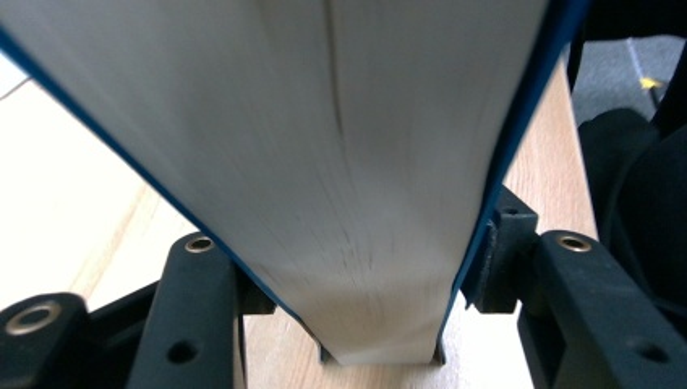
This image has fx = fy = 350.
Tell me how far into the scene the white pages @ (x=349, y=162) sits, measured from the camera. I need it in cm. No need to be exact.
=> 5 centimetres
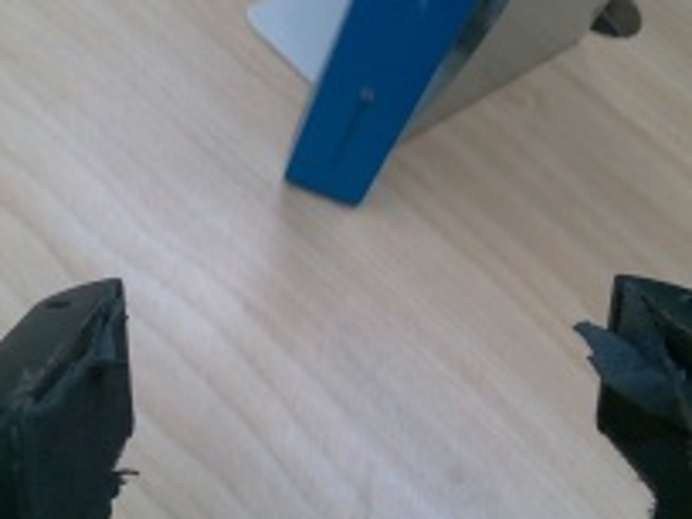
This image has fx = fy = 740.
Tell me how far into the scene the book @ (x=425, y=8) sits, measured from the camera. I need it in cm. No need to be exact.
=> 19 centimetres
